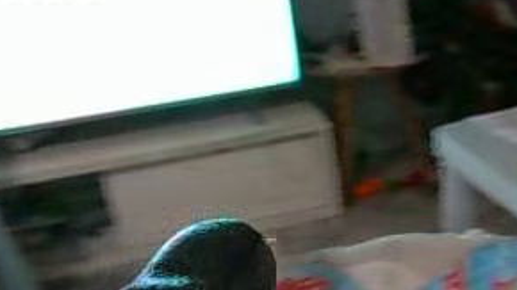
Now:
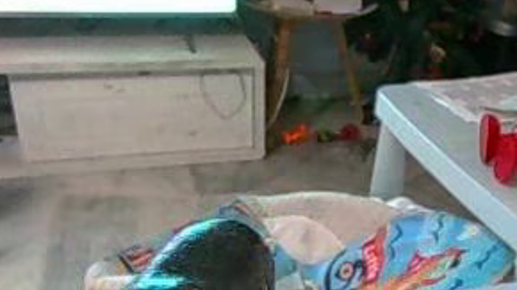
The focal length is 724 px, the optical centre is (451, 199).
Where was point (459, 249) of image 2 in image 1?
out of view
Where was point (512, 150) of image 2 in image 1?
out of view
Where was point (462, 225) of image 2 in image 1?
out of view
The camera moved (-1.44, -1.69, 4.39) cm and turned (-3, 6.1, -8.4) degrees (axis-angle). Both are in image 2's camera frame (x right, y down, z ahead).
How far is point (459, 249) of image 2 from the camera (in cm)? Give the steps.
In image 1: out of view, so can't triangulate
Depth by eye: about 105.4 cm
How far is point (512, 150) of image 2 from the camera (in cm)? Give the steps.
In image 1: out of view, so can't triangulate
Depth by eye: about 97.6 cm
